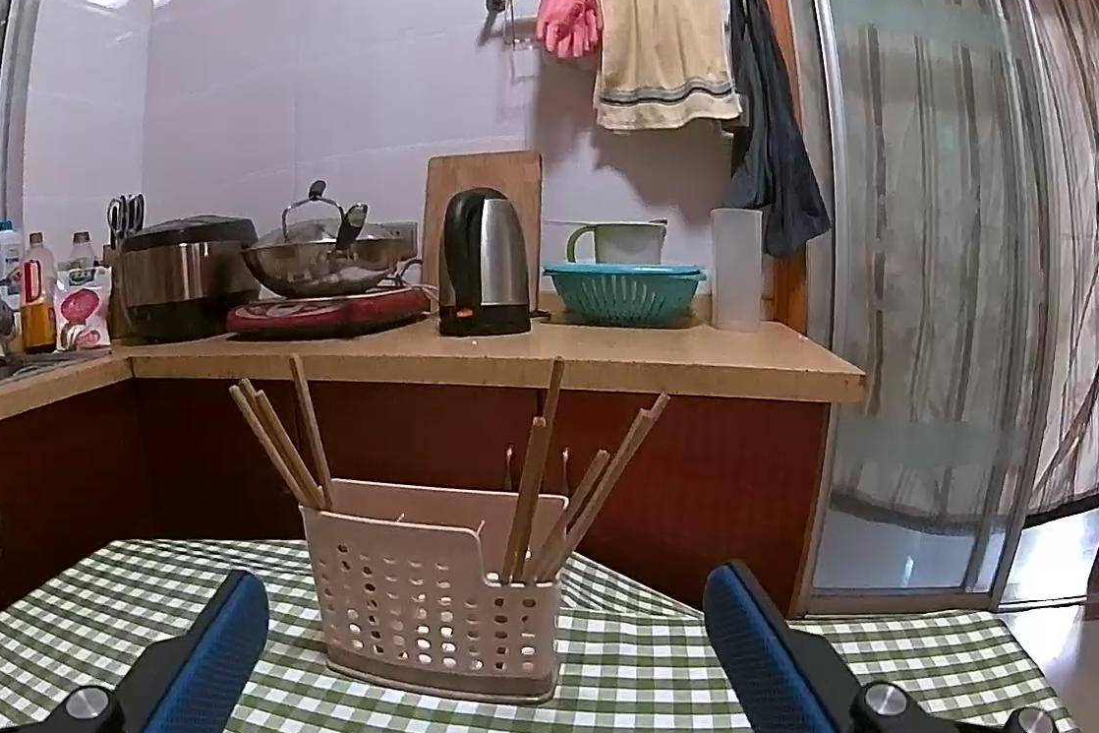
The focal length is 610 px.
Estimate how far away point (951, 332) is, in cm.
120.9
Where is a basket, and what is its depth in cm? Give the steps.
Position in the image: (596, 290)
Endpoints: (558, 292), (693, 296)
Size in pixels = √((693 − 558)² + (296 − 292)²) = 135 px
Actual size ≈ 23.3 cm
Distance from the camera = focal length × actual size / size in pixels = 610 × 23.3 / 135 = 105.3 cm
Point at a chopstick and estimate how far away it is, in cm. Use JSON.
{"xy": [322, 477], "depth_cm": 41.2}
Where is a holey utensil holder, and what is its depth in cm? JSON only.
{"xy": [421, 610], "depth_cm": 40.4}
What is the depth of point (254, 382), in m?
0.865
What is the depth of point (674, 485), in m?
0.732
